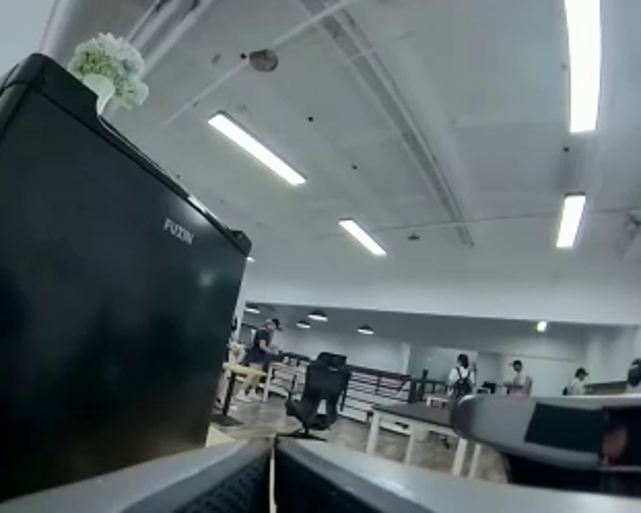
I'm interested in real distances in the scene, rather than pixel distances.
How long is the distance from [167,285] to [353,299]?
5407mm

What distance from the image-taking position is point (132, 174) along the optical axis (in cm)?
26.0

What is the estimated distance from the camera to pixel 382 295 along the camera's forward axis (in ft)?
18.427

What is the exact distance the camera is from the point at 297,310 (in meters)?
5.807

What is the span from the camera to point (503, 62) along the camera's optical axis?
7.629 feet

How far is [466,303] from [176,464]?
595.9 cm

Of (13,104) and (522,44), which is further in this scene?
(522,44)

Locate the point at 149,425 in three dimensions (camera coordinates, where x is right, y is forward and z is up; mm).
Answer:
(-199, 300, -200)

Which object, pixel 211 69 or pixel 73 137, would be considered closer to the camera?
pixel 73 137

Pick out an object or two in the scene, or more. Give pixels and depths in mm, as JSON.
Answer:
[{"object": "fridge", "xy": [58, 359], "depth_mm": 192}]

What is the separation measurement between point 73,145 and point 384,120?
358.0 centimetres

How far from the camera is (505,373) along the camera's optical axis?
5.296 m

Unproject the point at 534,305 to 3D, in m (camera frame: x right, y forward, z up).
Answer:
(3.802, 5.042, -0.791)

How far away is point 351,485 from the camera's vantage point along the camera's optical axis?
0.238 feet

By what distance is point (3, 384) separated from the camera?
0.143 meters

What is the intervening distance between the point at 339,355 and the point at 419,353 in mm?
2784

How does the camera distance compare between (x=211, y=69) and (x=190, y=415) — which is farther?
(x=211, y=69)

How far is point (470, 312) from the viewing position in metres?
5.303
